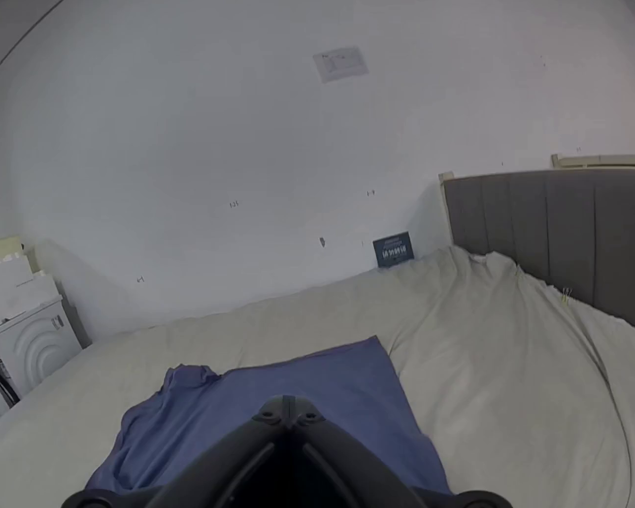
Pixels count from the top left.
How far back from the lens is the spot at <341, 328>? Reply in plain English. In this image, the depth of the spot at <341, 328> is roughly 74.6 cm.
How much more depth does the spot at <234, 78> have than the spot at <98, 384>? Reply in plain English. The range offset of the spot at <234, 78> beyond the spot at <98, 384> is 43.2 cm.
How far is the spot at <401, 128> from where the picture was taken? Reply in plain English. From the viewpoint of this photo, the spot at <401, 128> is 118.2 cm away.
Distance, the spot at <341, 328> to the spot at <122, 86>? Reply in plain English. Going straight from the spot at <341, 328> to the spot at <122, 86> covers 161.3 cm.
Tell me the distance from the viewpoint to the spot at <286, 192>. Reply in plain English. The photo places the spot at <286, 192> at a depth of 122.4 cm.
